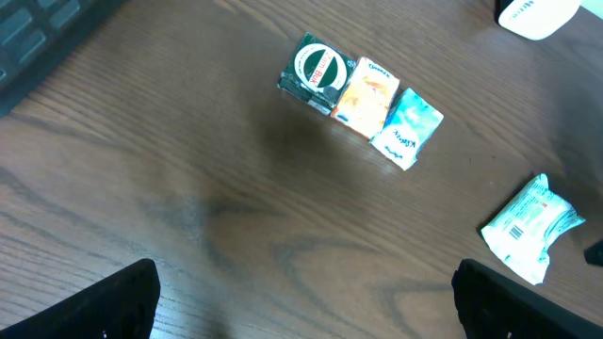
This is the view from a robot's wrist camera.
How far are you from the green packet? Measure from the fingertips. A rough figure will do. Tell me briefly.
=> roughly 25 cm
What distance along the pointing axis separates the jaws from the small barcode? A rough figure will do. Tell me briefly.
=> Still 21 cm.
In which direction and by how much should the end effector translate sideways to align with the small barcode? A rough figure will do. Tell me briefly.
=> Estimate: 24 cm right.
